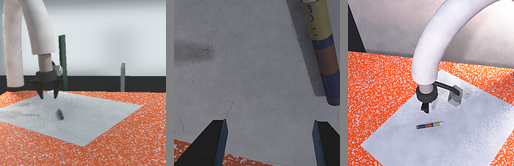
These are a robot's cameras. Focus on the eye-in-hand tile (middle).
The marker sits 2.3 in from the gripper's fingertips.
